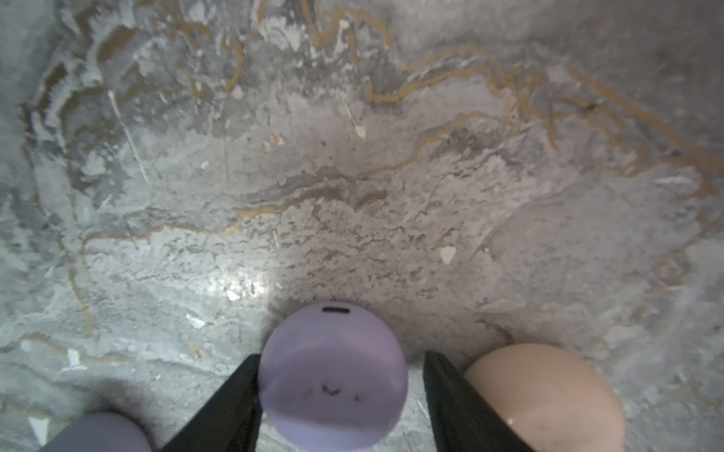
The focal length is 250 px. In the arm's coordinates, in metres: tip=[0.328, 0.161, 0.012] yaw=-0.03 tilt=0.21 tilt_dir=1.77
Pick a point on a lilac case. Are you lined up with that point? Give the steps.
Lilac case: pixel (333, 376)
Spot straight below the gripper: (349, 367)
Offset right in the picture ≈ -0.003 m
Offset up in the picture ≈ 0.015 m, ignoring height (the point only appears below the landing spot because of the viewpoint)
Picture right, in the arm's axes = (cos(yaw), sin(yaw)) = (cos(-0.03), sin(-0.03)) = (1.000, -0.030)
Picture up, in the arm's axes = (-sin(yaw), cos(yaw)) = (0.030, 1.000)
Move = offset right × picture right + offset up × picture up = -0.003 × (1.000, -0.030) + 0.015 × (0.030, 1.000) = (-0.003, 0.015) m
Target = tip + move = (0.328, 0.161) + (-0.003, 0.015) = (0.325, 0.176) m
Length of the move = √((-0.003)² + 0.015²) = 0.015 m
Lined up (within 0.02 m)? 0.015 < 0.02, so yes
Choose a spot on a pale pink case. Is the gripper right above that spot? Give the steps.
Pale pink case: pixel (544, 395)
Spot straight below the gripper: (349, 367)
Offset right in the picture ≈ 0.059 m
Offset up in the picture ≈ 0.009 m, ignoring height (the point only appears below the landing spot because of the viewpoint)
Picture right, in the arm's axes = (cos(yaw), sin(yaw)) = (cos(-0.03), sin(-0.03)) = (1.000, -0.030)
Picture up, in the arm's axes = (-sin(yaw), cos(yaw)) = (0.030, 1.000)
Move = offset right × picture right + offset up × picture up = 0.059 × (1.000, -0.030) + 0.009 × (0.030, 1.000) = (0.059, 0.007) m
Target = tip + move = (0.328, 0.161) + (0.059, 0.007) = (0.387, 0.168) m
Length of the move = √(0.059² + 0.007²) = 0.059 m
Lined up (within 0.02 m)? 0.059 ≥ 0.02, so no
